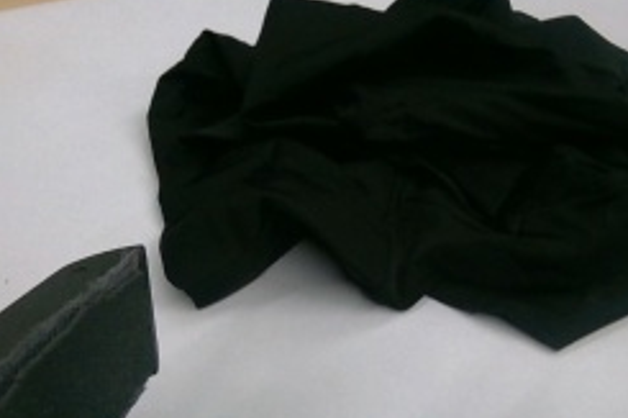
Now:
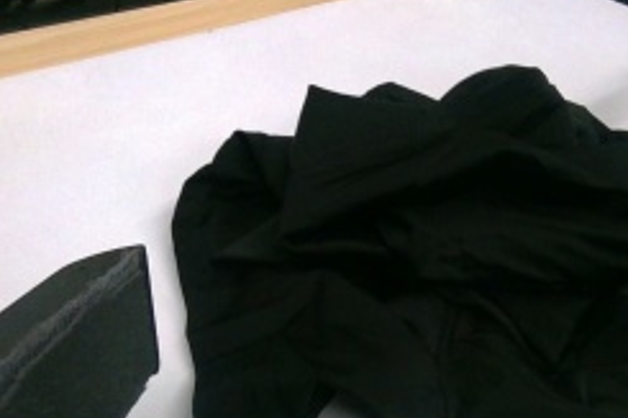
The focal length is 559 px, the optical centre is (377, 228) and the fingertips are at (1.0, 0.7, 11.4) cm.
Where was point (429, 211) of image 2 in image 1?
[377, 87]
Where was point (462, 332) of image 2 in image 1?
[408, 193]
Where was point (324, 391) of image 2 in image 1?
[284, 236]
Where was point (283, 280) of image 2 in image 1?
[245, 149]
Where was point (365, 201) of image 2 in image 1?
[317, 75]
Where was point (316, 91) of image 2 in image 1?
out of view
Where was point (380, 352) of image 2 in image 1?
[327, 191]
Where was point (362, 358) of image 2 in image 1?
[309, 191]
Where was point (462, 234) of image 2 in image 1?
[405, 99]
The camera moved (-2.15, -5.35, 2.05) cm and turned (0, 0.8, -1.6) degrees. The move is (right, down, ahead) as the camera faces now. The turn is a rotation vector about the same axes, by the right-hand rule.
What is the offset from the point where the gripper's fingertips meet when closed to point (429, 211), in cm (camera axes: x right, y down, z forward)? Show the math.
In image 1: (377, 87)
Lens distortion: small
Without the rotation = (377, 87) rotated by (0, -0.8, 1.6) degrees = (373, 87)
Shift in y = 87 − 211 = -124 px
Pixels from centre = 87 − 228 = -141 px
Depth = (focal length × move down − pixels from centre × move ahead) / shift = (559 × (-5.35) − (-141) × 2.05) / (-124) = (-2990.65 − (-289.05)) / (-124) = -2701.6 / (-124) = 21.8 cm
Right of the camera = (x − centre x) × depth / focal length = (429 − 377) × 21.8 / 559 = 2.0 cm
Down from the camera = (y − centre y) × depth / focal length = (211 − 228) × 21.8 / 559 = -0.7 cm
From the fingertips = (right, down, depth) − fingertips = (2.0, -0.7, 21.8) − (1.0, 0.7, 11.4) = (1.0, -1.4, 10.4) cm
Would the fingertips close on that exact spot? no
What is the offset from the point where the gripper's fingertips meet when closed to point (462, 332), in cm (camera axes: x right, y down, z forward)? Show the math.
In image 1: (408, 193)
Lens distortion: small
Without the rotation = (408, 193) rotated by (0, -0.8, 1.6) degrees = (401, 194)
Shift in y = 194 − 332 = -138 px
Pixels from centre = 194 − 228 = -34 px
Depth = (focal length × move down − pixels from centre × move ahead) / shift = (559 × (-5.35) − (-34) × 2.05) / (-138) = (-2990.65 − (-69.7)) / (-138) = -2920.95 / (-138) = 21.2 cm
Right of the camera = (x − centre x) × depth / focal length = (462 − 377) × 21.2 / 559 = 3.2 cm
Down from the camera = (y − centre y) × depth / focal length = (332 − 228) × 21.2 / 559 = 3.9 cm
From the fingertips = (right, down, depth) − fingertips = (3.2, 3.9, 21.2) − (1.0, 0.7, 11.4) = (2.2, 3.2, 9.8) cm
Would the fingertips close on that exact spot? no
